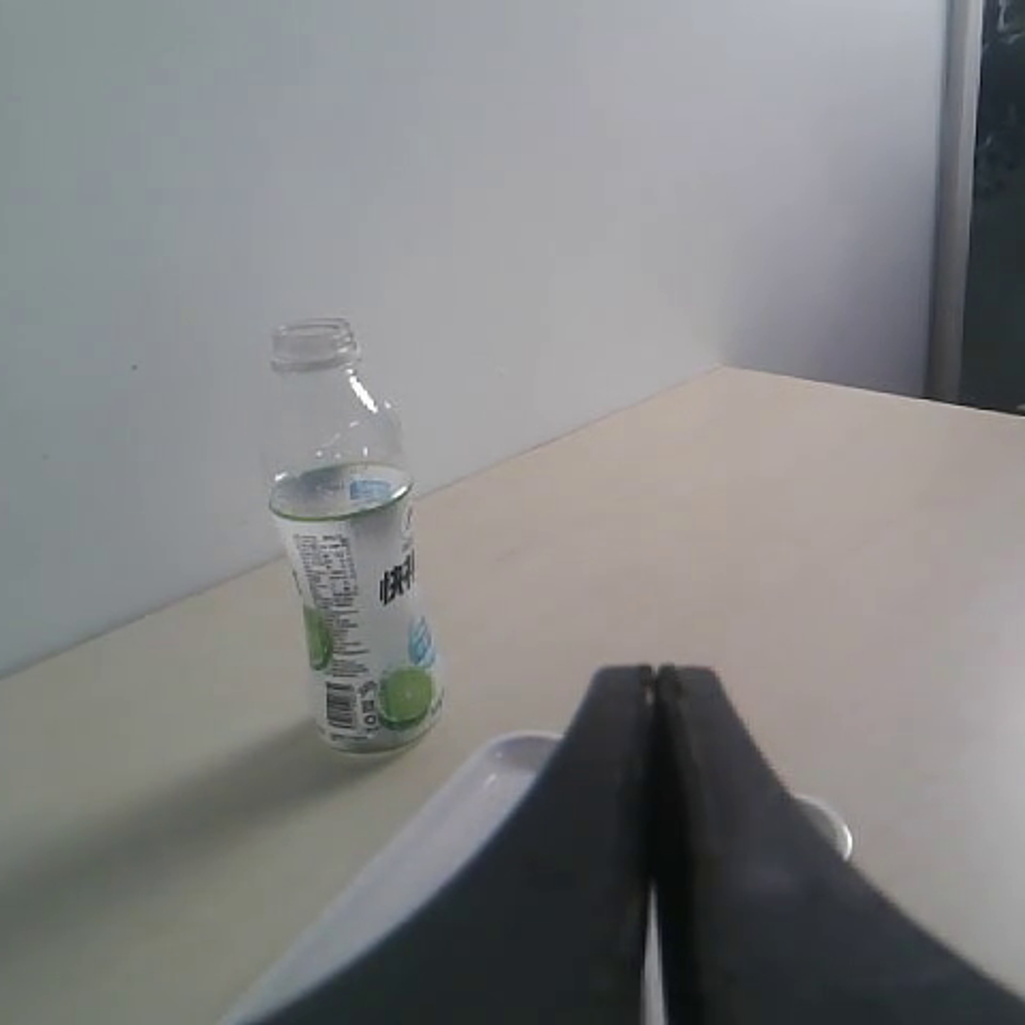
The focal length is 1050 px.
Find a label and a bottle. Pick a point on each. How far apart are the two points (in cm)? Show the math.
Label: at (370, 641), depth ≈ 53.2 cm
Bottle: at (332, 449), depth ≈ 49.4 cm
Difference across the image ≈ 9.7 cm
Depth difference = 53.2 - 49.4 = 3.8 cm
Distance = √(difference across the image² + depth difference²) = √(9.7² + 3.8²) = 10.4 cm
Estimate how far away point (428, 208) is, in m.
0.823
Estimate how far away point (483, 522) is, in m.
0.822
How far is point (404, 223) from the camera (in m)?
0.809
